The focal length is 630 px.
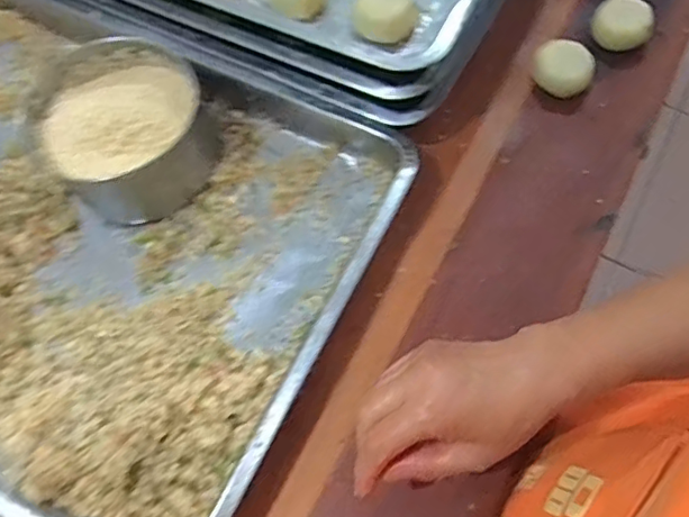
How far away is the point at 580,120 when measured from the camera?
22.35 inches

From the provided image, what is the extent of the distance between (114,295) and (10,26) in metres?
0.328

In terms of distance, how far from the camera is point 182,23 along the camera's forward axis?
0.587 m

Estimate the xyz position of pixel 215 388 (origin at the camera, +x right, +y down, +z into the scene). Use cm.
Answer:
(-9.7, 9.8, 48.7)

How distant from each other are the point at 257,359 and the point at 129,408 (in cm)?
9.9

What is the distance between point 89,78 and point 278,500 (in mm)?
395

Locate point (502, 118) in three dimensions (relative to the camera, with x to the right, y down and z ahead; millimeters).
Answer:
(151, -133, 585)

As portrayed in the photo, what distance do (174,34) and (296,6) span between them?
0.397 feet

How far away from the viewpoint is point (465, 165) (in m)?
0.567

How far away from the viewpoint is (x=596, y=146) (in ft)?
1.820

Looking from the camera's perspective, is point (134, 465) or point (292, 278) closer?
point (134, 465)

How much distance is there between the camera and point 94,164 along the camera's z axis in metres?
0.554

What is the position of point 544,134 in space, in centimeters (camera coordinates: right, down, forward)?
(18.7, -11.6, 57.2)

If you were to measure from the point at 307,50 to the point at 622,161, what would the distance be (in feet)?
0.960

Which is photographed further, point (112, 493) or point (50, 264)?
point (50, 264)

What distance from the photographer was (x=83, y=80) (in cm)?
57.7

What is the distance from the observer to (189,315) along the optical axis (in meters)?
0.530

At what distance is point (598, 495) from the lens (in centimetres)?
40.4

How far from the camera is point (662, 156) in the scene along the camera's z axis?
1.333m

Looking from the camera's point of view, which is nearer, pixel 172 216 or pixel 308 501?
pixel 308 501

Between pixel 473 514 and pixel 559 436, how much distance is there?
10.1 cm
